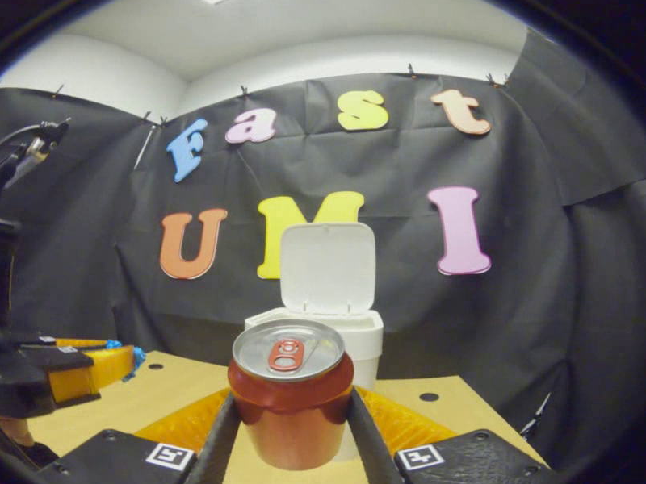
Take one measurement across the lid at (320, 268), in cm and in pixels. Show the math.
True span: about 19.1 cm
Edges: (280, 268), (375, 268)
Apparent span = 375 - 280 = 95 px
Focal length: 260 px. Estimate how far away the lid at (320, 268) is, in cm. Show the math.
Depth = focal length * true span / apparent span = 260 * 19.1 / 95 = 52.3 cm
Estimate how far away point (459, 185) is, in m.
0.626
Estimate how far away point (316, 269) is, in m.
0.519
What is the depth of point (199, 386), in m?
0.657
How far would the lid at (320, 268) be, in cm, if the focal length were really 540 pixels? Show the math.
Depth = focal length * true span / apparent span = 540 * 19.1 / 95 = 108.6 cm
